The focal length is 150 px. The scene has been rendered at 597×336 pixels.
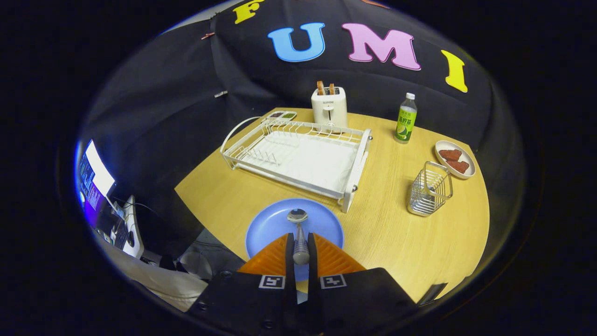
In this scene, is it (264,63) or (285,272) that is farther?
(264,63)

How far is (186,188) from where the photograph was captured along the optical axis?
0.45 meters

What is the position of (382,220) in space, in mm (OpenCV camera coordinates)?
(168, 112, 280)

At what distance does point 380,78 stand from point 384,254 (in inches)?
29.58

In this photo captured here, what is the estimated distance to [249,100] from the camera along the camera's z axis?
86.3cm

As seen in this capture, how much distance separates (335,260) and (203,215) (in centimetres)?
41.4

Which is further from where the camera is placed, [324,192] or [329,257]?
[324,192]

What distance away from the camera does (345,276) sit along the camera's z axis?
0.06 metres

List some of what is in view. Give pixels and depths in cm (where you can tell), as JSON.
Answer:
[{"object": "worktop", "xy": [396, 233], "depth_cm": 24.6}, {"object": "blue plate", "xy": [270, 224], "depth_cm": 30.2}, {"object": "basket", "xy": [430, 189]}, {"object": "empty dish rack", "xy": [298, 156], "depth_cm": 46.2}, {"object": "spoon", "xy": [299, 233]}]

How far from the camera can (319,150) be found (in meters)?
0.47

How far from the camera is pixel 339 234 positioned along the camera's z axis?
25.9 centimetres

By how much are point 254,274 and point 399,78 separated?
32.20 inches

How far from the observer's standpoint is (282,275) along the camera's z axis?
7.2cm

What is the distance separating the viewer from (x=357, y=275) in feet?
0.21

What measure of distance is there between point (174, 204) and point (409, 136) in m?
1.33

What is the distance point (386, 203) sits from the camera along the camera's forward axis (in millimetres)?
308

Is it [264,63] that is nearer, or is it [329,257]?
[329,257]

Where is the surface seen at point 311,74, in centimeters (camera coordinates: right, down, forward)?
(4.5, -57.5, 61.3)
